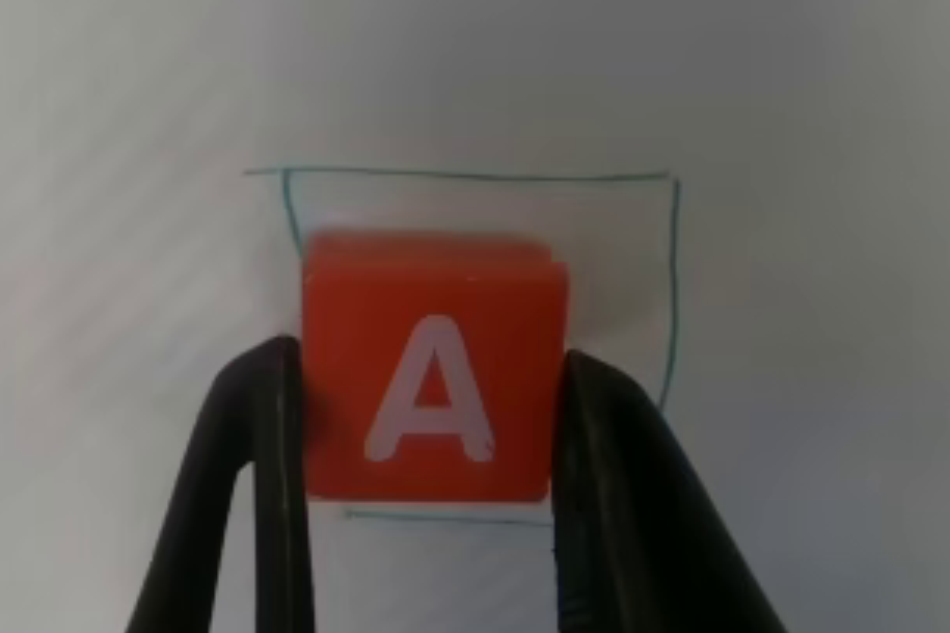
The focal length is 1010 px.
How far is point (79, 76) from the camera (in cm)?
11.9
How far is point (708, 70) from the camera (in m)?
0.117
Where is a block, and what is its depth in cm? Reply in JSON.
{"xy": [431, 304], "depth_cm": 11.5}
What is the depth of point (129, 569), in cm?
14.7
